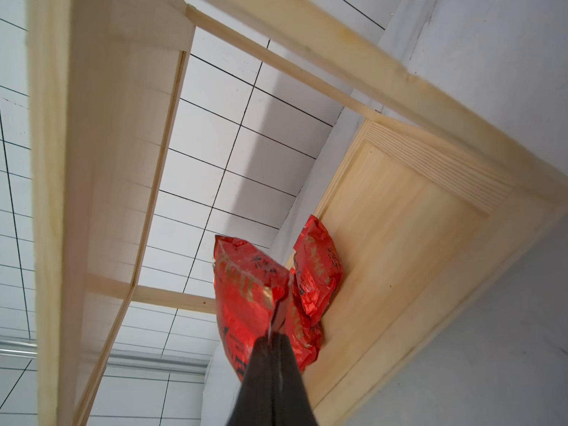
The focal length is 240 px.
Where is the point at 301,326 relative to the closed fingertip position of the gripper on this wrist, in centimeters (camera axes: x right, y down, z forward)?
(2.1, 5.3, 13.9)

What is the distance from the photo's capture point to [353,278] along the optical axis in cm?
22.1

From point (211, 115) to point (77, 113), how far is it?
336 mm

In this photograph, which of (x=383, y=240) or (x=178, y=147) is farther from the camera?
(x=178, y=147)

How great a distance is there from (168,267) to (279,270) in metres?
0.500

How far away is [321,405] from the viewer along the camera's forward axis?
209 millimetres

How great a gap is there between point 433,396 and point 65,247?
213 millimetres

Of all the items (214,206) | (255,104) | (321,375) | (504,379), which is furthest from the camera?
(214,206)

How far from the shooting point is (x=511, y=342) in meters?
0.132

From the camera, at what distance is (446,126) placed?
3.13 inches

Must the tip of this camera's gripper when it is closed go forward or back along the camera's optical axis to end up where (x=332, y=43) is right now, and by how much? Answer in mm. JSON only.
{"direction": "back", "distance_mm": 32}

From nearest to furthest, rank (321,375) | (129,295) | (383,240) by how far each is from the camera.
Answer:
(383,240)
(321,375)
(129,295)

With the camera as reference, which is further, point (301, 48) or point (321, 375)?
point (321, 375)

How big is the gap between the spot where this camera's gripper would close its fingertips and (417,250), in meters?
0.126

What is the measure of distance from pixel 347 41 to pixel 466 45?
0.214 metres

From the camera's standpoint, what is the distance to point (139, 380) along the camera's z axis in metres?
0.638

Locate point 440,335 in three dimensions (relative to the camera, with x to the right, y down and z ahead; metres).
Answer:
(0.103, 0.076, 0.164)

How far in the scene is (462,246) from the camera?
0.478 ft

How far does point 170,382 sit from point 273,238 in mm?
531

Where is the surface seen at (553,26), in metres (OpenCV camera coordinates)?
(0.165, -0.106, 0.155)

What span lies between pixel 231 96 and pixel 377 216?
10.98 inches

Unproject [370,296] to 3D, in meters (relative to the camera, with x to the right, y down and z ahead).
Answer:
(0.070, 0.063, 0.197)

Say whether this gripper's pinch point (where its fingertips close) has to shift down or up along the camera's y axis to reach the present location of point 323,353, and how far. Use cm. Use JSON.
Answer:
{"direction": "down", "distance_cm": 7.3}

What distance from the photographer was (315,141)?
0.418 m

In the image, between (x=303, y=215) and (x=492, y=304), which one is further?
(x=303, y=215)

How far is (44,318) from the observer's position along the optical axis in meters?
0.090

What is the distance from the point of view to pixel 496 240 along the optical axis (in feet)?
0.433
